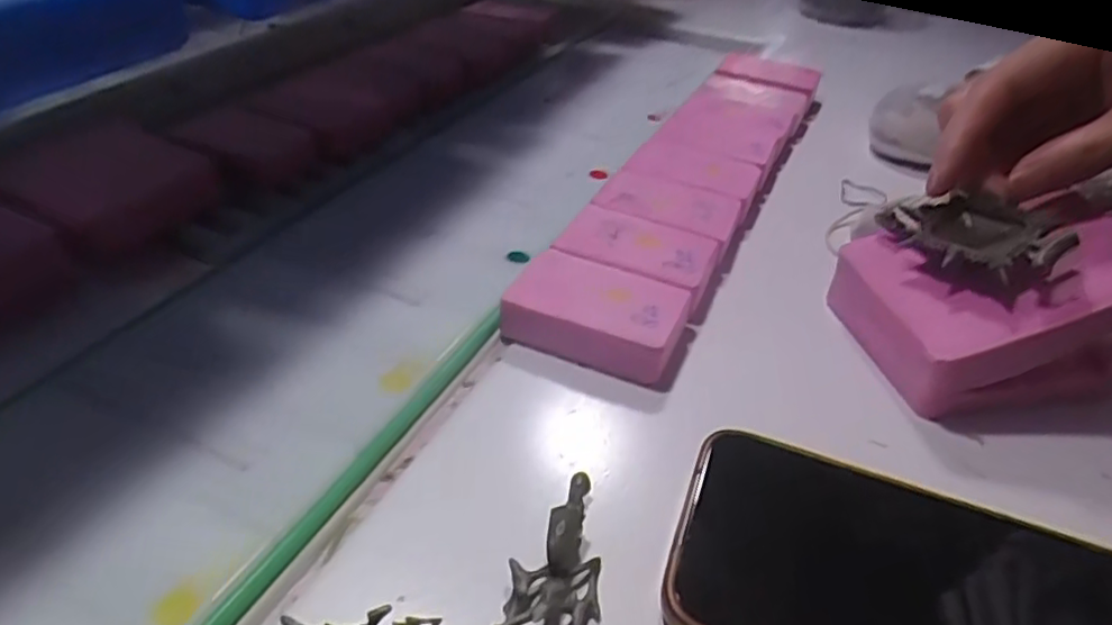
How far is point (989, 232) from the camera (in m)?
0.261
